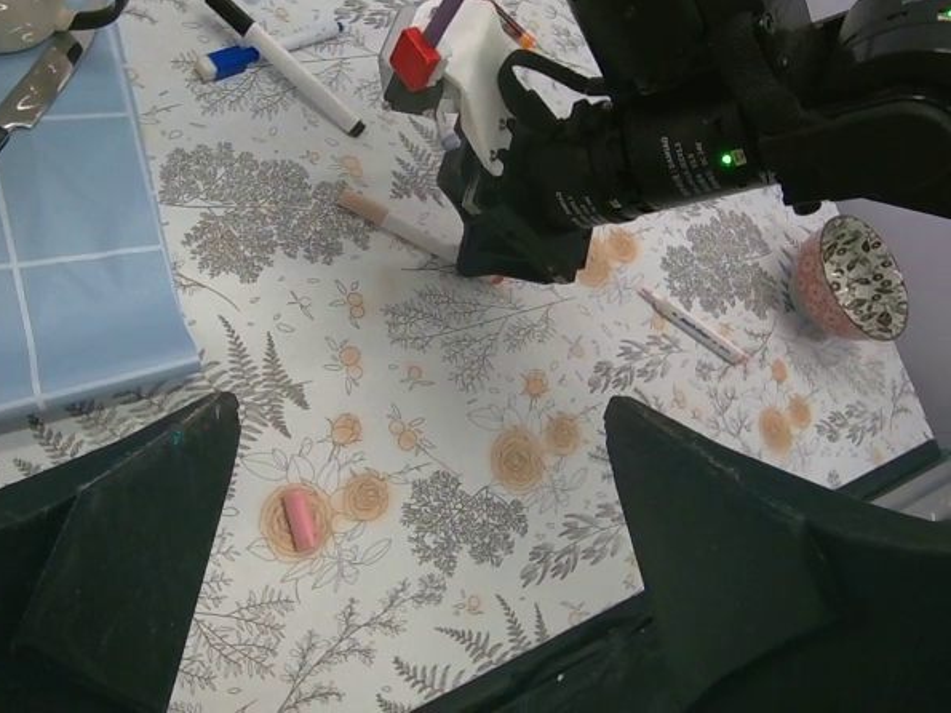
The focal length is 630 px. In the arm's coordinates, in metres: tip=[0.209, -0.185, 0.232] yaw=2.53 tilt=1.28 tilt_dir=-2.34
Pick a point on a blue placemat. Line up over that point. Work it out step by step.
Blue placemat: pixel (53, 309)
Where the gripper would land: (239, 498)
Gap right in the image ~ -0.102 m
Gap up in the image ~ 0.086 m
Image right, in the arm's axes = (cos(yaw), sin(yaw)) = (cos(2.53), sin(2.53)) = (-0.819, 0.574)
Image up, in the arm's axes = (-sin(yaw), cos(yaw)) = (-0.574, -0.819)
Move = gap right * image right + gap up * image up = -0.102 * (-0.819, 0.574) + 0.086 * (-0.574, -0.819) = (0.034, -0.129) m
Goal = tip + move = (0.209, -0.185) + (0.034, -0.129) = (0.243, -0.314) m
Distance to move = sqrt(0.034**2 + (-0.129)**2) = 0.133 m
Lined up before the move (within 0.02 m)? 0.133 >= 0.02, so no
